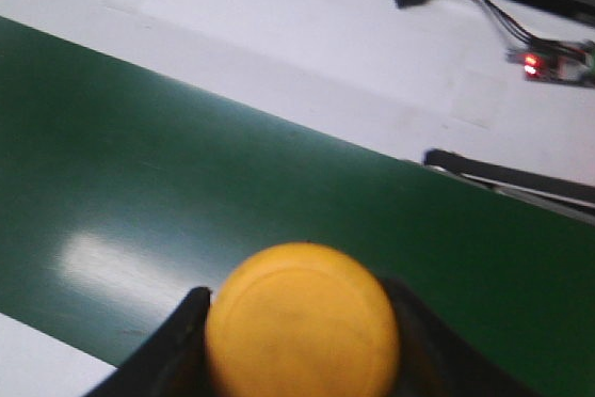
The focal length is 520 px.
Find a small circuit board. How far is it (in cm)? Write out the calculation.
Position in the image: (575, 64)
Opposite edges: (556, 41), (556, 83)
Span in pixels = 83 - 41 = 42 px
True span ≈ 3.0 cm
Distance = focal length × true span / span in pixels = 520 × 3.0 / 42 = 37.1 cm
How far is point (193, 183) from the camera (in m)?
0.28
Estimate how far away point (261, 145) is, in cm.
28.0
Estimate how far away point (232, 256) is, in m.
0.26
